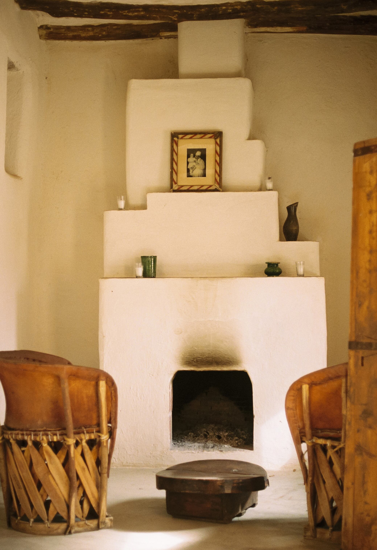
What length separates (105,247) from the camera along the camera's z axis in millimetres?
4211

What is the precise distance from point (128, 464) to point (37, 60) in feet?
11.1

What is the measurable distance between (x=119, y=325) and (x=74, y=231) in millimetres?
1138

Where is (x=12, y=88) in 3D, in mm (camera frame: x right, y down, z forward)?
(-1442, -1526, 4430)

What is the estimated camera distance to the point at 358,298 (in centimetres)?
230

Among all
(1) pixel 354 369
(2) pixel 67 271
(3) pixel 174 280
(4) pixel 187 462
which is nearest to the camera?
(1) pixel 354 369

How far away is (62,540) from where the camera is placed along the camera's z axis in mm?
2449

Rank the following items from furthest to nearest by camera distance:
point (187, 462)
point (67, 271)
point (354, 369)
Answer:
1. point (67, 271)
2. point (187, 462)
3. point (354, 369)

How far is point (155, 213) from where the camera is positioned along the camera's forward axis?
4.15 m

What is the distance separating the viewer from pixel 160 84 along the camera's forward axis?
4266mm

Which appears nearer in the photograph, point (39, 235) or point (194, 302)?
point (194, 302)

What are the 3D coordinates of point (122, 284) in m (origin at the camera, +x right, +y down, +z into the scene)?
(-0.49, 0.07, 4.02)

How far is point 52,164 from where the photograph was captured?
187 inches

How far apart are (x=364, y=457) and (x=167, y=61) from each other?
148 inches

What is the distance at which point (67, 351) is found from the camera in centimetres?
465

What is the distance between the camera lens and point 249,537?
8.24 feet

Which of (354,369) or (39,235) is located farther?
(39,235)

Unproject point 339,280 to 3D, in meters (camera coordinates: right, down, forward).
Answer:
(1.26, 0.05, 4.52)

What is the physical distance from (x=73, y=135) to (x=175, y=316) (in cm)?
194

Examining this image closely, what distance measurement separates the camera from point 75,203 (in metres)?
4.73

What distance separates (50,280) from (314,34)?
311 centimetres

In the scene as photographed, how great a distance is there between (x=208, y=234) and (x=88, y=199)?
1.24 meters

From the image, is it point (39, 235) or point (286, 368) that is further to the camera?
point (39, 235)
